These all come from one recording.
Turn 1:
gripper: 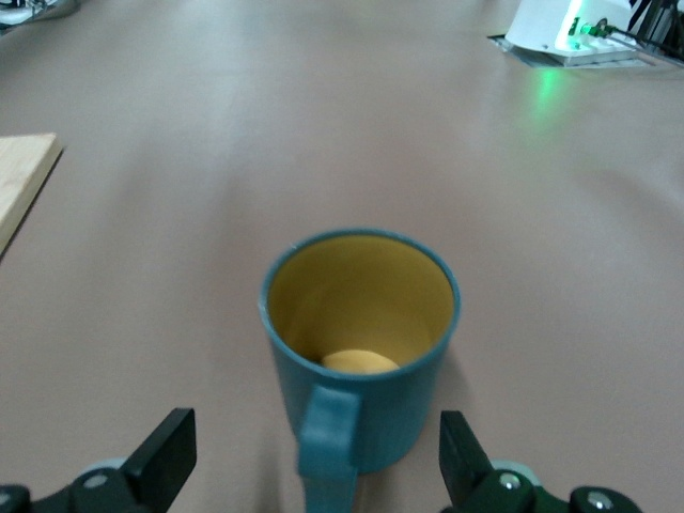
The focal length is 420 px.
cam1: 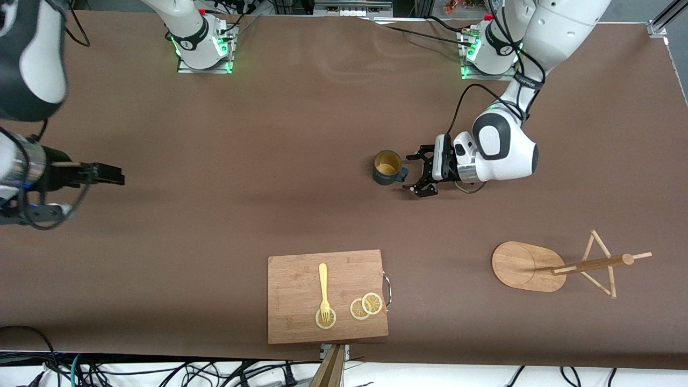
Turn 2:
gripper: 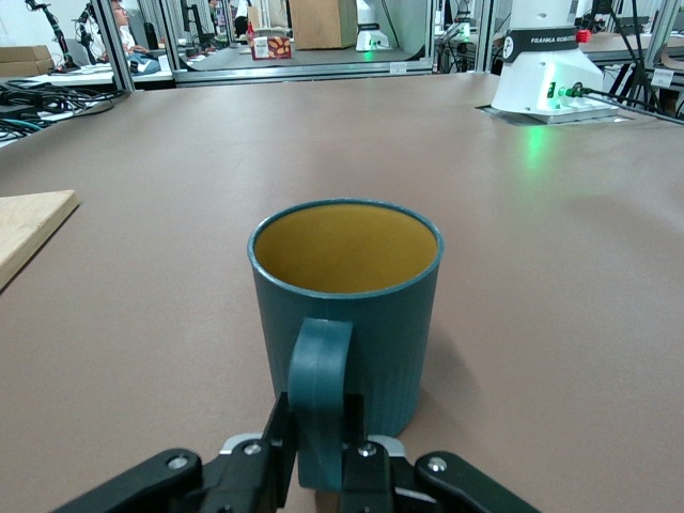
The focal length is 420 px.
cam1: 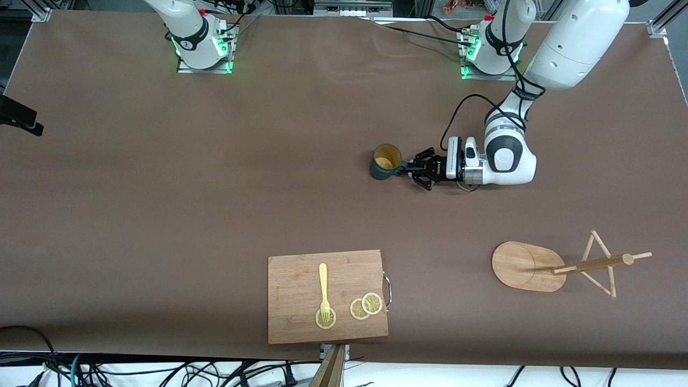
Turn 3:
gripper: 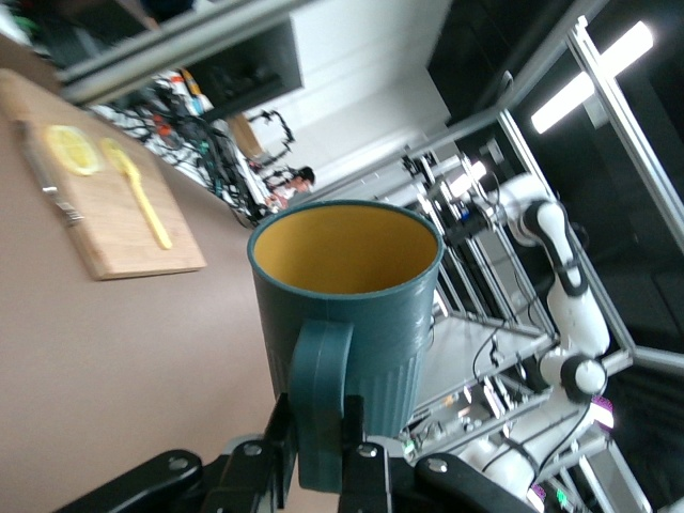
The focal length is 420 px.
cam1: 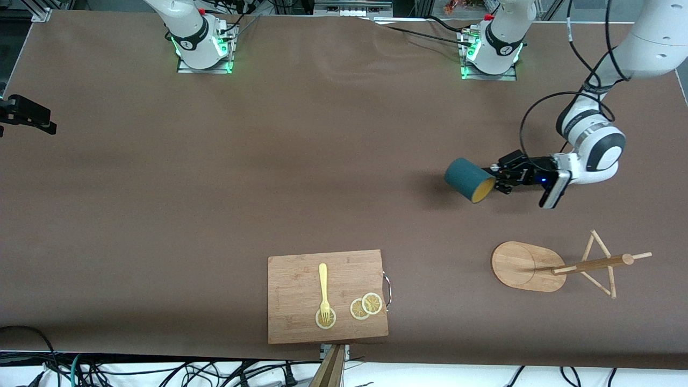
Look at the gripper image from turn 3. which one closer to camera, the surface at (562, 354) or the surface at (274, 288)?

the surface at (274, 288)

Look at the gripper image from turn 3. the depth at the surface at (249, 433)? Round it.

25 in

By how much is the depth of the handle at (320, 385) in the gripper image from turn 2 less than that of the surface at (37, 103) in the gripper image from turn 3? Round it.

13 in

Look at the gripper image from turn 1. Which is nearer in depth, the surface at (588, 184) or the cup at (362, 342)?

the cup at (362, 342)

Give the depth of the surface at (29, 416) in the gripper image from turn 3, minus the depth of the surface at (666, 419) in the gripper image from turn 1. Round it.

2 in

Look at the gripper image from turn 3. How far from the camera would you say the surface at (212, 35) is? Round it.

22 in

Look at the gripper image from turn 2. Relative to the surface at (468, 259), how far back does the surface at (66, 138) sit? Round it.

18 in

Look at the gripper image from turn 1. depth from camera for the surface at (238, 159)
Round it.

17 in

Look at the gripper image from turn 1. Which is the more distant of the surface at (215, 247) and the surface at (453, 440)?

the surface at (215, 247)

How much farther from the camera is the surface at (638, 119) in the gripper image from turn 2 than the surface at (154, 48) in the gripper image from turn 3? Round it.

9 in

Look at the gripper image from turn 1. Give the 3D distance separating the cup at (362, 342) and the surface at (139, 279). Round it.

7 in

